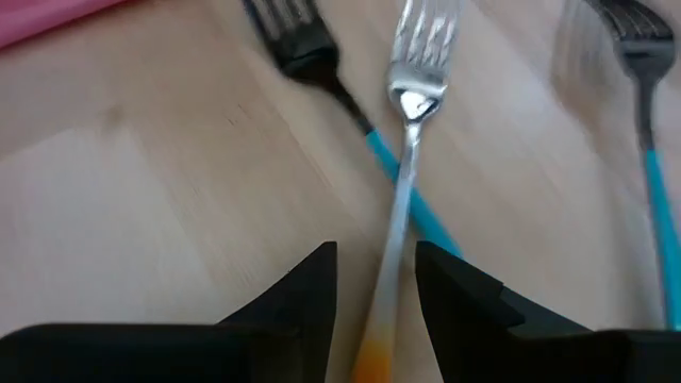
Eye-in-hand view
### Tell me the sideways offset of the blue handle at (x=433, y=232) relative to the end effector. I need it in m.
Right by 0.019 m

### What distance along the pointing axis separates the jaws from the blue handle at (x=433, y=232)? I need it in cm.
0.6 cm

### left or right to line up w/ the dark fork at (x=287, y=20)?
Left

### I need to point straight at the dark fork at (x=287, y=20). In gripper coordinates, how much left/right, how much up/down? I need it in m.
Left by 0.031 m; up by 0.073 m

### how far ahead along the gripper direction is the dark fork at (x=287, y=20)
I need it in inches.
1.8 in

